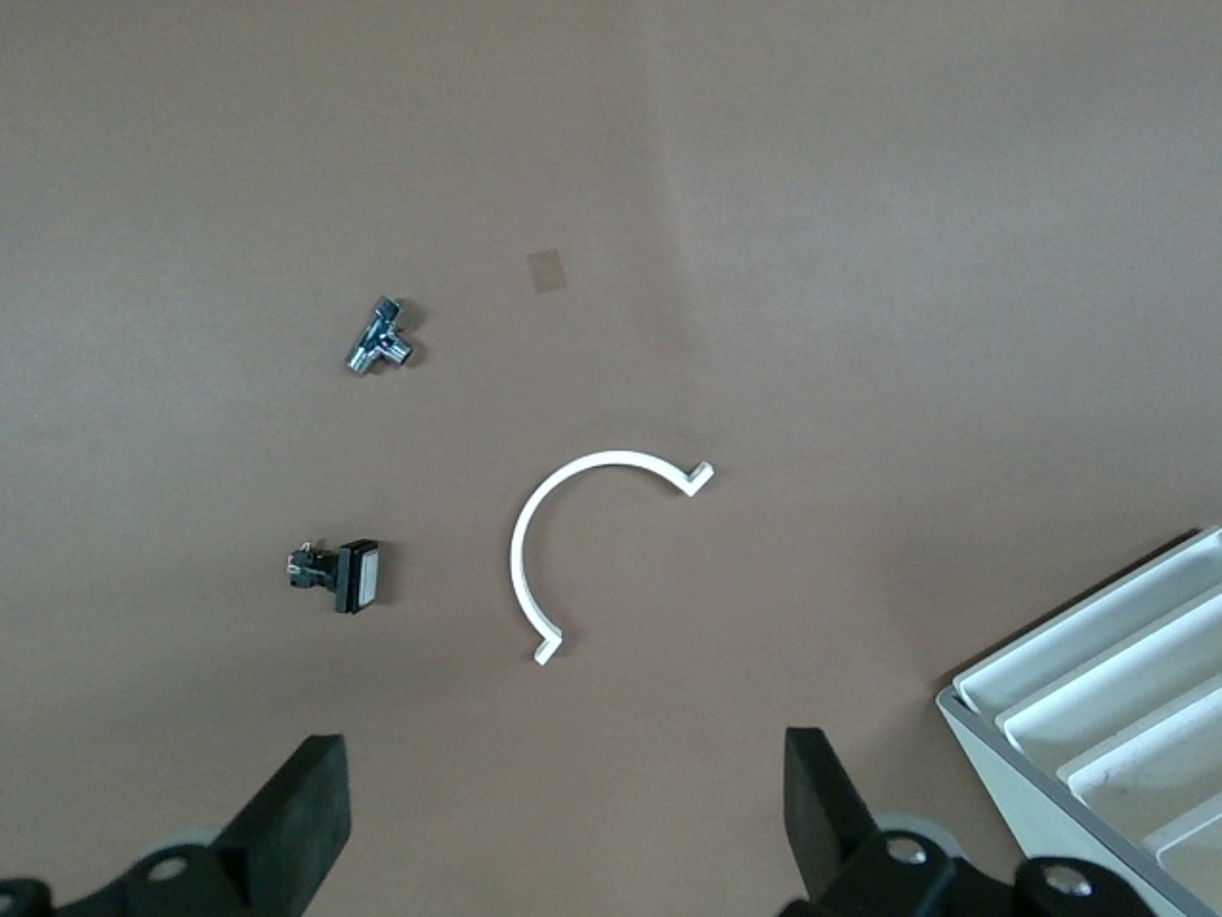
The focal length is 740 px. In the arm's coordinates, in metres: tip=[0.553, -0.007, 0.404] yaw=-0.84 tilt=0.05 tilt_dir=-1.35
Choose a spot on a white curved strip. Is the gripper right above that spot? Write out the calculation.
White curved strip: at (690, 482)
Where the gripper would land: (580, 488)
Error right in the picture ≈ 0.083 m
Error up in the picture ≈ 0.004 m
Picture right, in the arm's axes = (cos(yaw), sin(yaw)) = (cos(-0.84), sin(-0.84)) = (0.667, -0.745)
Picture up, in the arm's axes = (-sin(yaw), cos(yaw)) = (0.745, 0.667)
Move = error right × picture right + error up × picture up = 0.083 × (0.667, -0.745) + 0.004 × (0.745, 0.667) = (0.058, -0.059) m
Goal = tip + move = (0.553, -0.007) + (0.058, -0.059) = (0.611, -0.066) m
Distance to move = √(0.058² + (-0.059)²) = 0.083 m
Lined up (within 0.02 m)? 0.083 ≥ 0.02, so no
